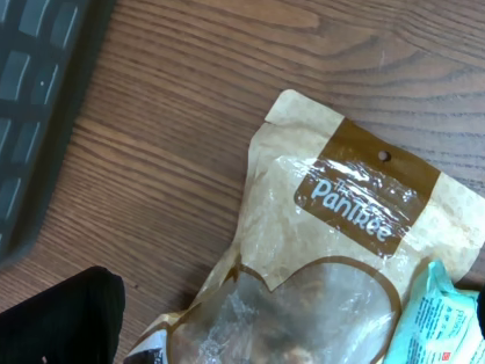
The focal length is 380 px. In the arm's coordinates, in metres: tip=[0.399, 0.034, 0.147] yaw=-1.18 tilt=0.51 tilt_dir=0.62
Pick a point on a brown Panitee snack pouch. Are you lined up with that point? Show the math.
Brown Panitee snack pouch: pixel (354, 213)
Where the gripper would land: (323, 222)
Offset right in the image: about 0.018 m
Offset up in the image: about 0.004 m
Image right, in the arm's axes = (cos(yaw), sin(yaw)) = (cos(-1.18), sin(-1.18)) = (0.381, -0.925)
Image up, in the arm's axes = (-sin(yaw), cos(yaw)) = (0.925, 0.381)
Move = offset right * image right + offset up * image up = 0.018 * (0.381, -0.925) + 0.004 * (0.925, 0.381) = (0.011, -0.015) m
New position = tip + move = (0.399, 0.034) + (0.011, -0.015) = (0.410, 0.019) m
Length of the move = sqrt(0.011^2 + (-0.015)^2) = 0.019 m
Lined up (within 0.02 m)? 0.019 < 0.02, so yes
